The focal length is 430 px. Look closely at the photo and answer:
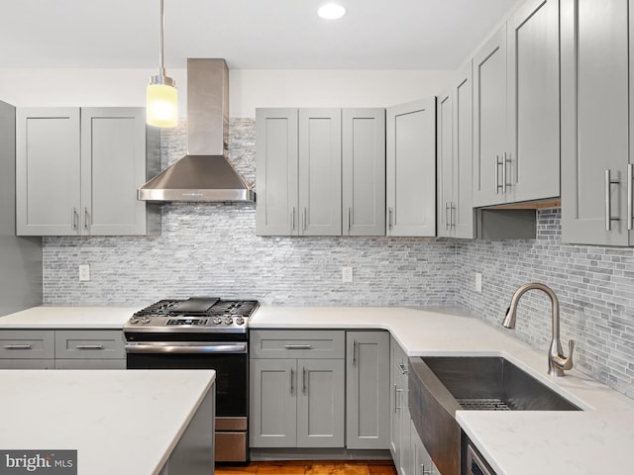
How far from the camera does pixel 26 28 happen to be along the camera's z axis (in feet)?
8.46

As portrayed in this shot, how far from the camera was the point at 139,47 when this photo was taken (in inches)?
113

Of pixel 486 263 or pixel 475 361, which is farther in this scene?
pixel 486 263

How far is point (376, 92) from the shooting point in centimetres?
326

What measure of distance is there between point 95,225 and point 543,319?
2821 mm

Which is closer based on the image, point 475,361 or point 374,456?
point 475,361

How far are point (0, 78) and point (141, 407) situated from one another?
3.16 metres

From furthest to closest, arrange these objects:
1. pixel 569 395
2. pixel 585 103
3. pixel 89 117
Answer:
pixel 89 117
pixel 569 395
pixel 585 103

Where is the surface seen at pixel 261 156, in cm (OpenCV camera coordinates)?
(-39, -56, 301)

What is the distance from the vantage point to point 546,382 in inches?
65.9

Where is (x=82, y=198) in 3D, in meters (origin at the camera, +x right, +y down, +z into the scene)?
(-1.62, -0.27, 3.00)

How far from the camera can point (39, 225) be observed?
3000mm

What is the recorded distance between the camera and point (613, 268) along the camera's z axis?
5.28 ft

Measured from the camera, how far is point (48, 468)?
1004mm

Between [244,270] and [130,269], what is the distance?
0.87m

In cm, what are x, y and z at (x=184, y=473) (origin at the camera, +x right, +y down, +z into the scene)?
(-40, 72, 133)

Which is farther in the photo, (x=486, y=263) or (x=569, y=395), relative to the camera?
(x=486, y=263)

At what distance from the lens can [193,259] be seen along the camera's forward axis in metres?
3.30

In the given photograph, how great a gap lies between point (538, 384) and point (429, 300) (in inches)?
62.4

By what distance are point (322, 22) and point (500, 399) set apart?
2.19 metres

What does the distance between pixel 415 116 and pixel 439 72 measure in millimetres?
693

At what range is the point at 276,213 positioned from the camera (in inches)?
118

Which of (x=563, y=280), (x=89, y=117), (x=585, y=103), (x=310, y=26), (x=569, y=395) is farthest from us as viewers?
(x=89, y=117)
